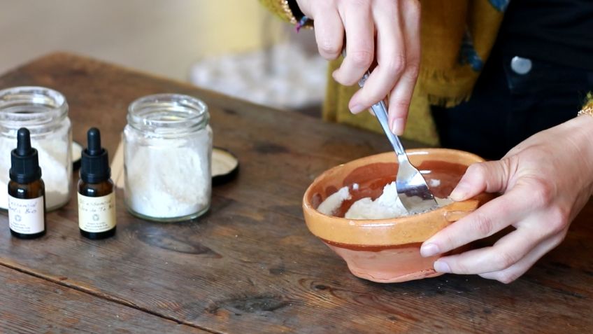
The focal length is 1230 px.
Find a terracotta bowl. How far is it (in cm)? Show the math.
Location: (388, 235)
Opposite edges: (322, 239), (482, 159)
Apparent size = √((482 - 322)² + (239 - 159)²) = 179 px
Real size ≈ 12.9 cm
Depth = focal length × real size / apparent size = 1230 × 12.9 / 179 = 88.6 cm
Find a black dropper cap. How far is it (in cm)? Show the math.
Location: (24, 159)
Opposite edges: (22, 127), (26, 183)
Apparent size = √((26 - 22)² + (183 - 127)²) = 56 px
Real size ≈ 4.2 cm
Depth = focal length × real size / apparent size = 1230 × 4.2 / 56 = 92.2 cm
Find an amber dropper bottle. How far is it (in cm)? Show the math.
Location: (95, 192)
Opposite edges: (94, 127), (98, 238)
Apparent size = √((98 - 94)² + (238 - 127)²) = 111 px
Real size ≈ 8.5 cm
Depth = focal length × real size / apparent size = 1230 × 8.5 / 111 = 94.2 cm
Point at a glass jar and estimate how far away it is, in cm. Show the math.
Location: (167, 158)
Opposite edges: (167, 220), (168, 94)
Apparent size = √((168 - 167)² + (220 - 94)²) = 126 px
Real size ≈ 10.0 cm
Depth = focal length × real size / apparent size = 1230 × 10.0 / 126 = 97.6 cm
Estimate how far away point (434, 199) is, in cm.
93.0
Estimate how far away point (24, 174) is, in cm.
92.2
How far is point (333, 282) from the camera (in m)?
0.911
